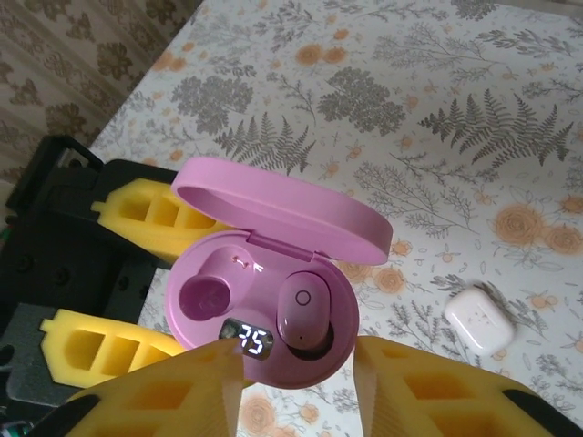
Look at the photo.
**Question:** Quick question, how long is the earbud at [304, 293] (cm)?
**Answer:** 2.2 cm

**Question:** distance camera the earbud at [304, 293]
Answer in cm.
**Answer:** 10.1 cm

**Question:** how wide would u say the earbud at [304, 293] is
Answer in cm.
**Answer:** 1.5 cm

